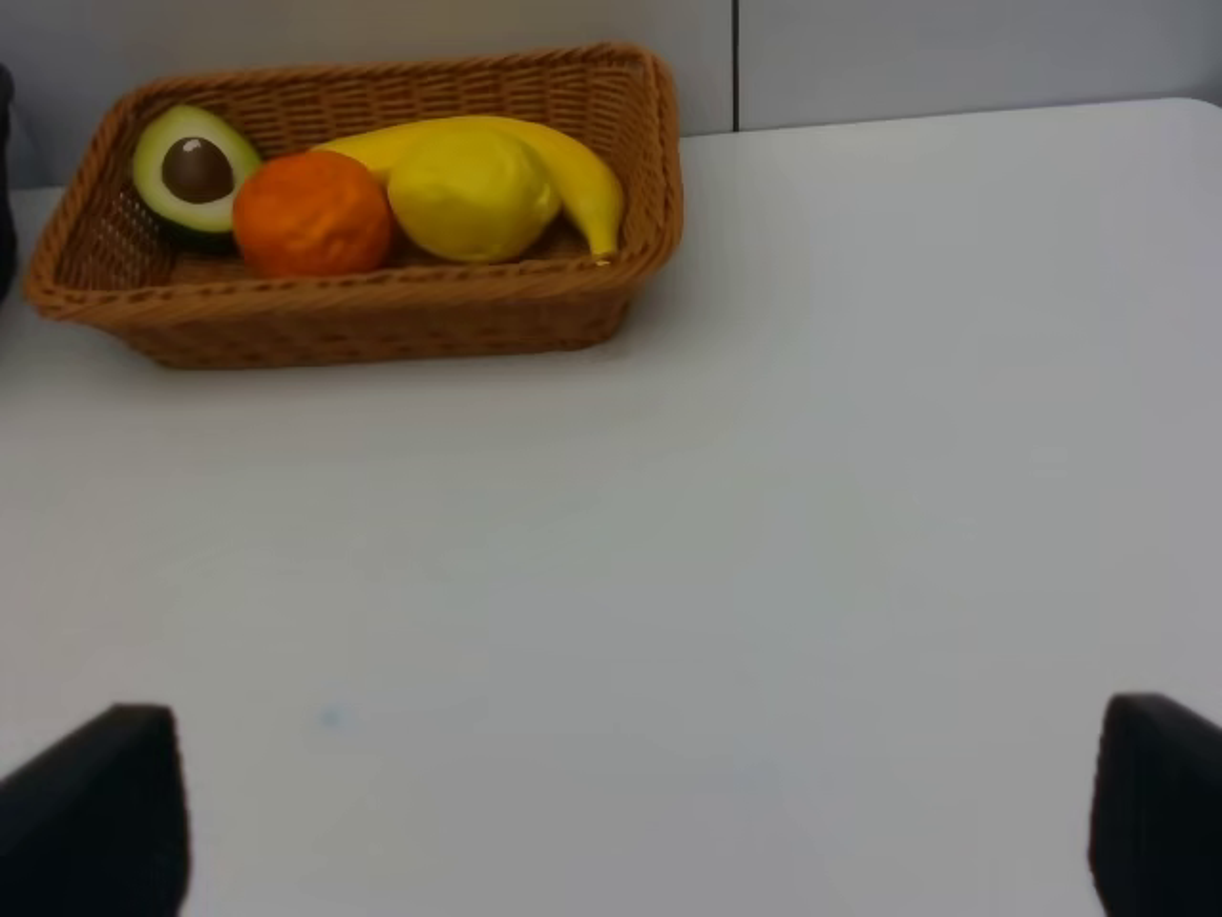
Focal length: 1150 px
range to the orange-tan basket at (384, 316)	51.4 cm
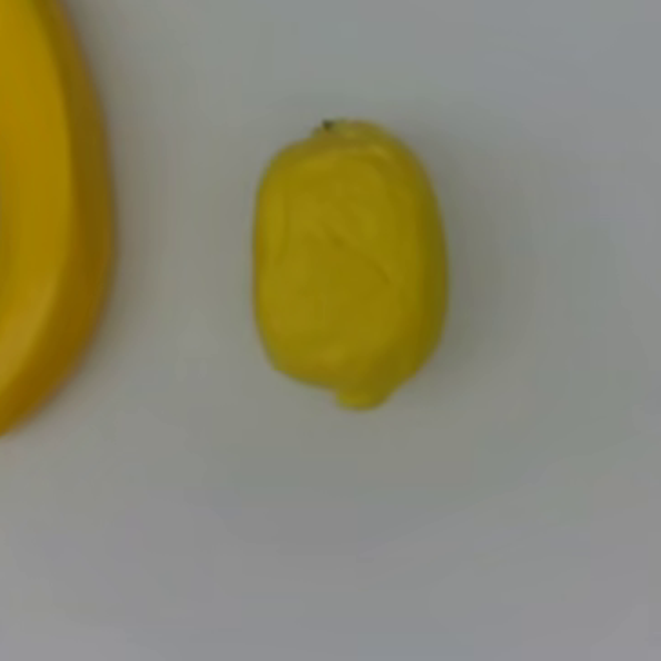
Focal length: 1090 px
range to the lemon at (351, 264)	30.7 cm
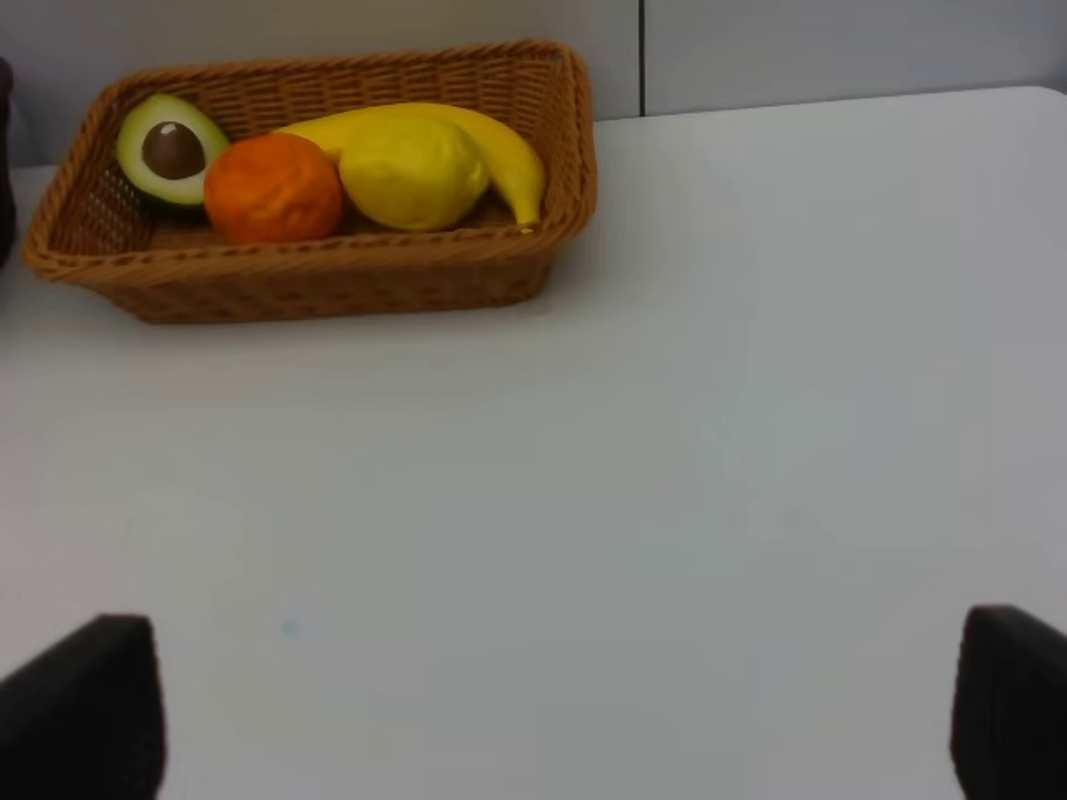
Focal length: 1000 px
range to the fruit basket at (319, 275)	50.6 cm
